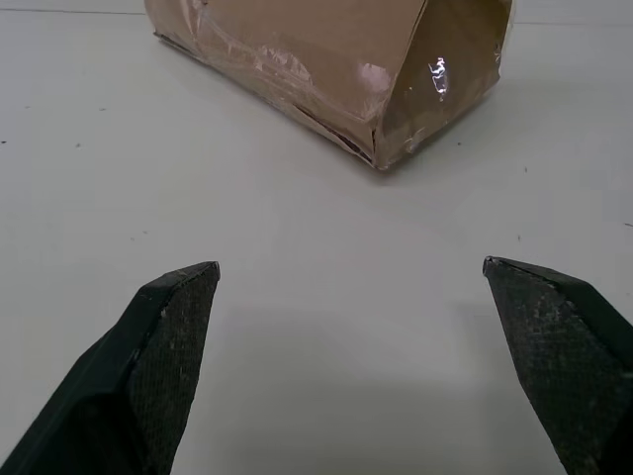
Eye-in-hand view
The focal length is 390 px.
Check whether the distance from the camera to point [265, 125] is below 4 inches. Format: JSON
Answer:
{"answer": false}
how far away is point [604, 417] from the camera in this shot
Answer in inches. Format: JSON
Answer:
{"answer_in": 2.4}
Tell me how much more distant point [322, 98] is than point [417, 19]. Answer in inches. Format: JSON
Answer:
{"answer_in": 1.0}
